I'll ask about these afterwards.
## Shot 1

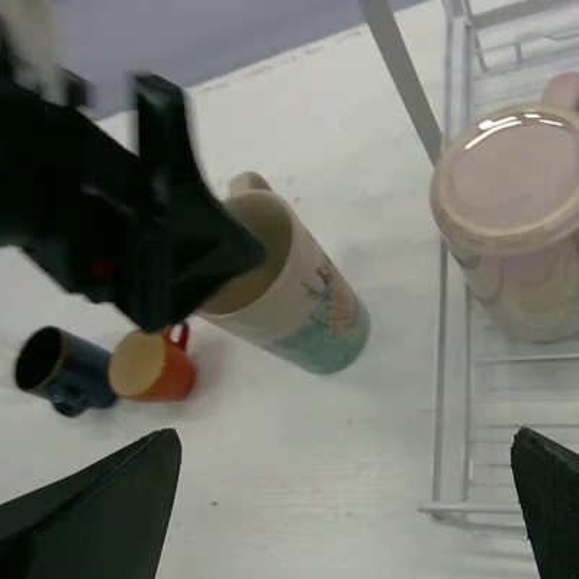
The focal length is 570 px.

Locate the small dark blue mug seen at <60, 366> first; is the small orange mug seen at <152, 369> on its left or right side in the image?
right

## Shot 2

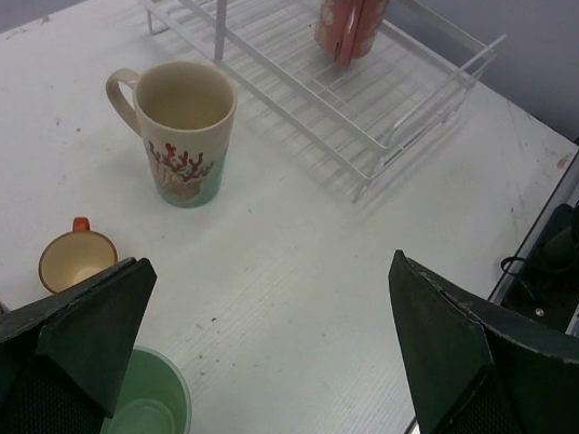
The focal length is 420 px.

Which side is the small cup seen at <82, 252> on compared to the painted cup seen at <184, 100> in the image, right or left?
left

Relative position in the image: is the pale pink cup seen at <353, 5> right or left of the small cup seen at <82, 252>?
right

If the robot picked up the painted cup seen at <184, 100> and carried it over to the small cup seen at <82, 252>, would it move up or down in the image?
down

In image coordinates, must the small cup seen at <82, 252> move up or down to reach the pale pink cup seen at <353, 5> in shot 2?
up

